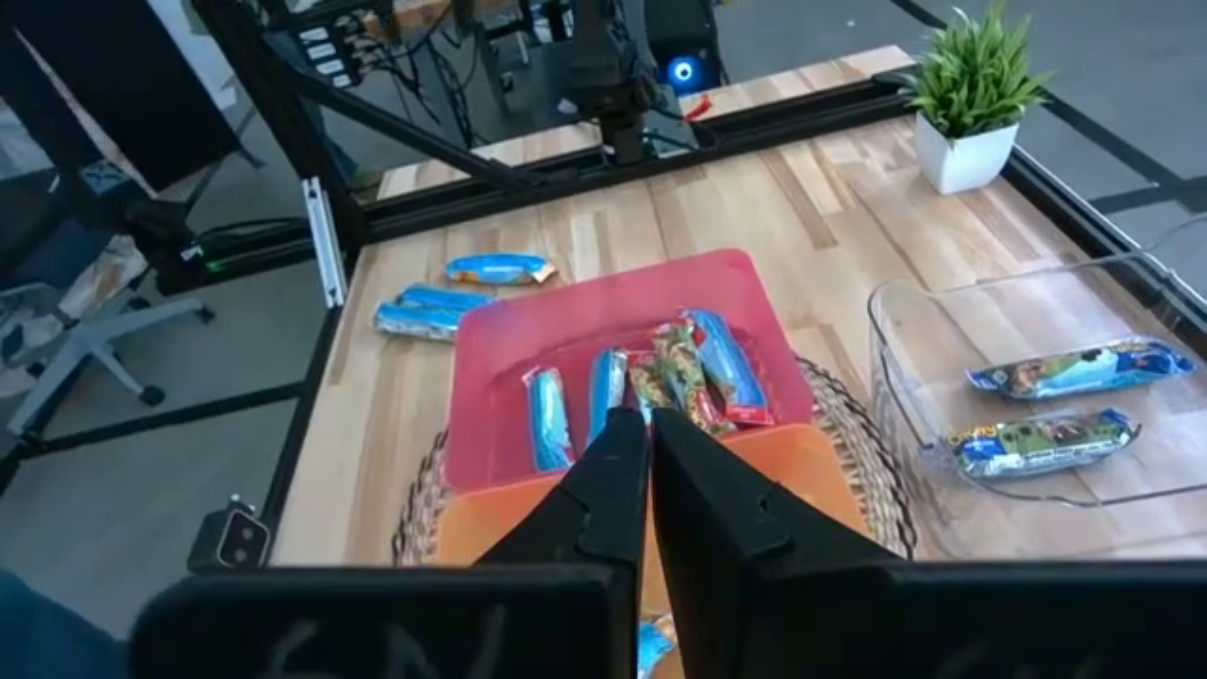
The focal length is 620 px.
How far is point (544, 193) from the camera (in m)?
0.760
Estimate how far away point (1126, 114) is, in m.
2.013
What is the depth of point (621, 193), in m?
0.748
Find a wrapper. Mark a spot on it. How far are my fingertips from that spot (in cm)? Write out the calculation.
Where the fingertips would meet: pixel (659, 440), depth ≈ 10.9 cm
Wrapper: pixel (1138, 361), depth ≈ 42.1 cm
Ahead = object depth - fingertip depth = 42.1 - 10.9 = 31.2 cm
Right of the fingertips ≈ 36.2 cm
Down from the fingertips ≈ -0.1 cm
Distance = √(ahead² + right² + down²) = √(31.2² + 36.2² + (-0.1)²) = 47.8 cm
